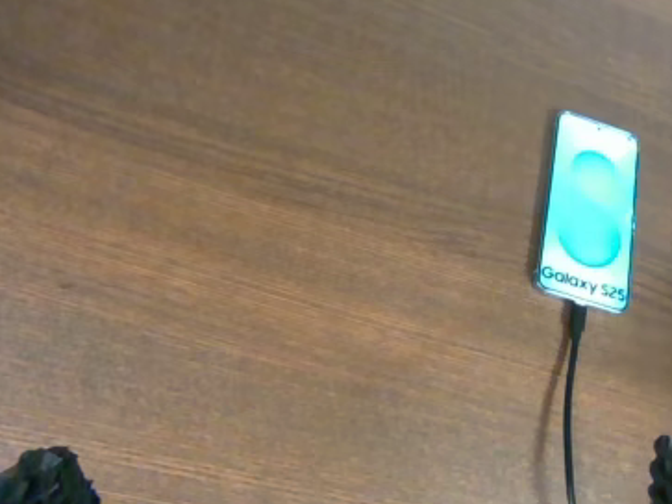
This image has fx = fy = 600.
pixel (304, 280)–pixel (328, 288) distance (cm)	1.5
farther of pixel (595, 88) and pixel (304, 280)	pixel (595, 88)
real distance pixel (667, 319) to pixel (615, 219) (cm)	8.1
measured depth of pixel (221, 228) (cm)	37.1
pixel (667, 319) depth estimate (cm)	41.4
